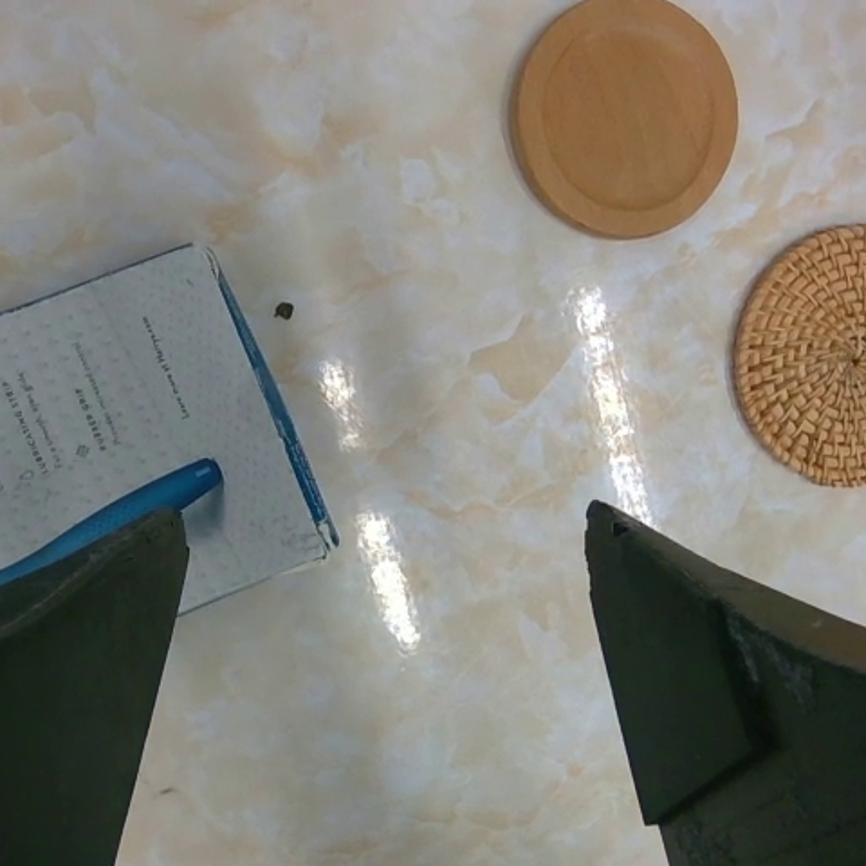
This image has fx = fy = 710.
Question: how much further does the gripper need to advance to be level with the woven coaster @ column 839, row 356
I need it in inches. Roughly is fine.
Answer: That'd be 5 in.

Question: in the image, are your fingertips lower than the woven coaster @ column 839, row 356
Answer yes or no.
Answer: Yes.

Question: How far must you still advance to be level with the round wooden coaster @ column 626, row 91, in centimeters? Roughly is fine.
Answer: 19 cm forward.

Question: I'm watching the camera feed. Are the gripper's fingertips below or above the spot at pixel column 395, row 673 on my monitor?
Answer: In the picture, the gripper's fingertips are above the spot at pixel column 395, row 673.

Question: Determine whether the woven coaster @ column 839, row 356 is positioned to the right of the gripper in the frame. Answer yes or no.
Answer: yes

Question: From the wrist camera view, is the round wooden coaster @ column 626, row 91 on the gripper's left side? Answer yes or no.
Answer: no

